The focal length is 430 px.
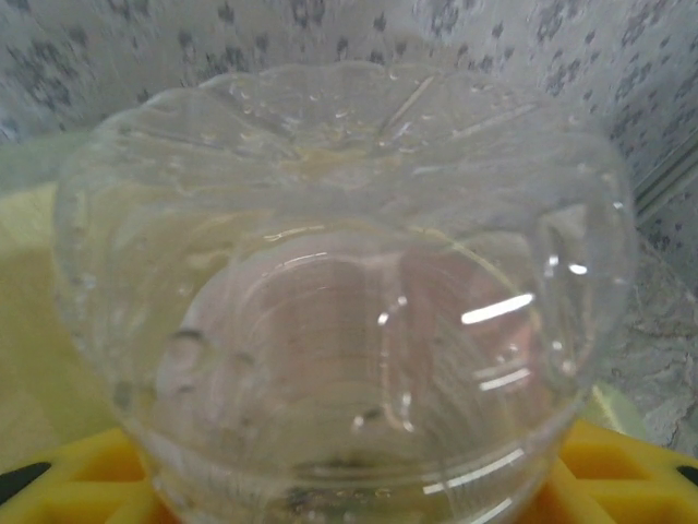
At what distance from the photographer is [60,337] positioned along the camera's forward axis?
19.7 cm

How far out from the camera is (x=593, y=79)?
0.471 metres

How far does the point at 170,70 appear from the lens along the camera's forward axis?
0.303 m

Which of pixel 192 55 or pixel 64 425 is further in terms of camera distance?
pixel 192 55

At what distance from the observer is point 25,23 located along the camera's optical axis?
0.251 meters

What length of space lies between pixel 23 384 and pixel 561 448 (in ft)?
0.740

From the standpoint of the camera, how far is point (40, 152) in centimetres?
14.9

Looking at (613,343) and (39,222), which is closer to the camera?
(39,222)

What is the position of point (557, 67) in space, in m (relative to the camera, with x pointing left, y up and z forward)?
(-0.209, 0.200, 0.434)

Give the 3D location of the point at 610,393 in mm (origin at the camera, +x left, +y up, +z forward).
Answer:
(-91, -46, 150)

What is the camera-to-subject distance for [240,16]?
0.290 metres

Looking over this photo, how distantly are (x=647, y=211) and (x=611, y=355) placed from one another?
36.3 centimetres

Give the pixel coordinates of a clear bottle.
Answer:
(349, 273)

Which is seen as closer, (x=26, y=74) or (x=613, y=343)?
(x=26, y=74)

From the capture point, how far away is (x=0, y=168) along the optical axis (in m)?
0.141

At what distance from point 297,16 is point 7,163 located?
227 mm

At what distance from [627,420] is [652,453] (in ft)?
0.320

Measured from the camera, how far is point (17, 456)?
8.52 inches
